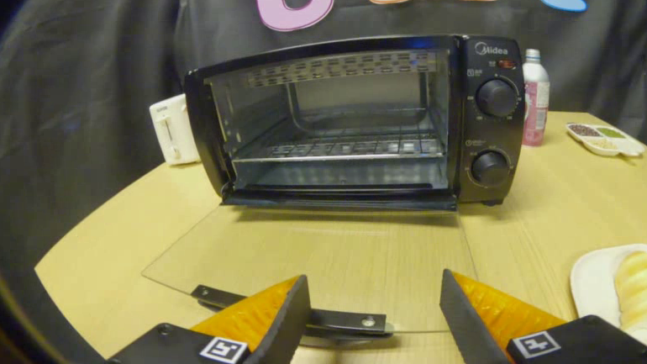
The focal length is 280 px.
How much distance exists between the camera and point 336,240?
277 millimetres

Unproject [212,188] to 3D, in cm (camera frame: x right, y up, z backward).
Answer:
(-18.5, -1.4, -42.9)

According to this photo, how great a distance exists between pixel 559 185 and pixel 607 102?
588 millimetres

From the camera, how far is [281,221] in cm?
32.2

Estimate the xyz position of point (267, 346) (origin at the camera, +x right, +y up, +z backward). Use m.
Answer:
(-0.024, -0.068, -0.082)

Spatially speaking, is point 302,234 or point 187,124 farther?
point 187,124

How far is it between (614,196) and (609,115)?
57.4 centimetres

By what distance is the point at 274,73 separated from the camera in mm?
284

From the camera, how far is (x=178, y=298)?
0.787ft

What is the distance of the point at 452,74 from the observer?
193 millimetres

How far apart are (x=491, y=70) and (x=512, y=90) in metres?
0.026

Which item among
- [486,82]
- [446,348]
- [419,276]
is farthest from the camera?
[419,276]

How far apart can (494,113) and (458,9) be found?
53.2 centimetres

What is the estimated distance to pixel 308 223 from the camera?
1.018 feet

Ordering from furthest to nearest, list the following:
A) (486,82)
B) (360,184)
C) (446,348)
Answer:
(360,184)
(486,82)
(446,348)

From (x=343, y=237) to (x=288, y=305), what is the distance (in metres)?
0.168

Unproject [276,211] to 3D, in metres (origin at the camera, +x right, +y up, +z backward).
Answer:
(-0.061, -0.042, -0.342)

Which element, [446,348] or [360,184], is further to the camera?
[360,184]

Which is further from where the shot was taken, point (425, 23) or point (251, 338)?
point (425, 23)

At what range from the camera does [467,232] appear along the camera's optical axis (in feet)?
0.810

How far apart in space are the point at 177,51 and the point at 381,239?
3.224ft

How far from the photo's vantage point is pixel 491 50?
16.4 centimetres

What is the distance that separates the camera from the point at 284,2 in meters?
0.613
